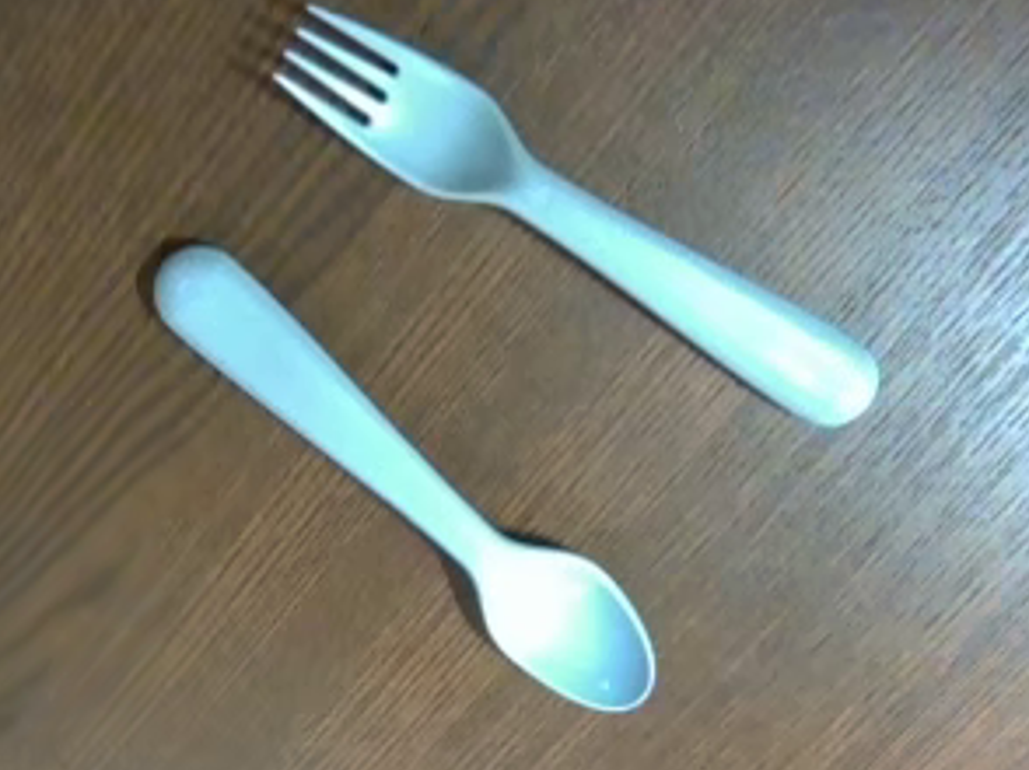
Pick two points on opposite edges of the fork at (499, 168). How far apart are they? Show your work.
Physical span ~ 15.9 cm
Edges: (290, 43), (873, 392)
Span in pixels = sqrt((873 - 290)**2 + (392 - 43)**2) = 679 px
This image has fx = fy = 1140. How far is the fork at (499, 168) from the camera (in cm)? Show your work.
Depth = focal length * physical span / span in pixels = 1140 * 15.9 / 679 = 26.7 cm
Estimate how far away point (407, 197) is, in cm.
26.2
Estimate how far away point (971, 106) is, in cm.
25.8
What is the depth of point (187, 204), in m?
0.262
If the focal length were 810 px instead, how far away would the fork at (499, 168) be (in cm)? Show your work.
Depth = focal length * physical span / span in pixels = 810 * 15.9 / 679 = 19.0 cm
